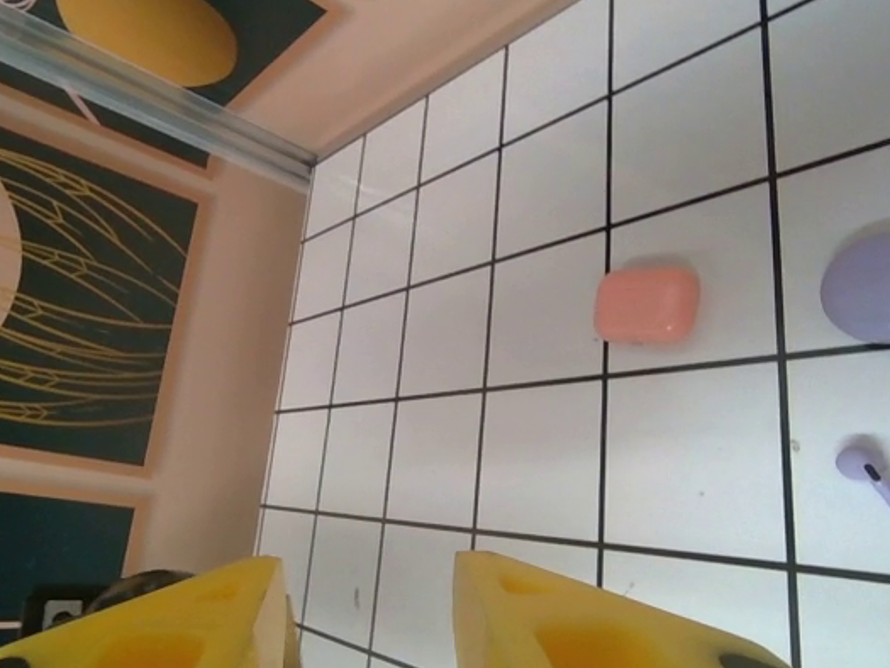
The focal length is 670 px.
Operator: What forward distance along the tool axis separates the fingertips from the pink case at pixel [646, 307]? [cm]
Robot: around 27.9 centimetres
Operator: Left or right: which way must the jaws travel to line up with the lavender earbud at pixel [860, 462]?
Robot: right
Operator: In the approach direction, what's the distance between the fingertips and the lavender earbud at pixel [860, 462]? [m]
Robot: around 0.167 metres
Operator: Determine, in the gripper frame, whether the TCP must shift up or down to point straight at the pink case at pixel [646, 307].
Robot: down
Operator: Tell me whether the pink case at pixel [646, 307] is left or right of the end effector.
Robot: right
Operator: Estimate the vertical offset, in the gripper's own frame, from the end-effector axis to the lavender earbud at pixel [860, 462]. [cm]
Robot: down by 10.3 centimetres
